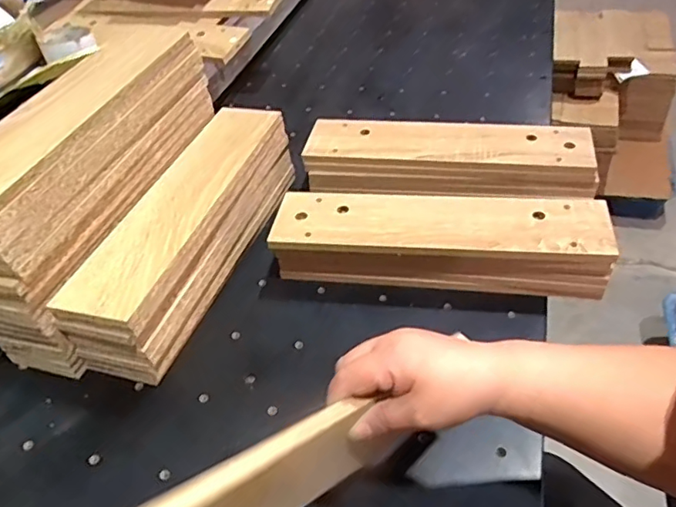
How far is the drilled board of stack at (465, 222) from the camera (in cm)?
61.2
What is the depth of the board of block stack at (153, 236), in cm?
64.3
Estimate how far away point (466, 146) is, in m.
0.735
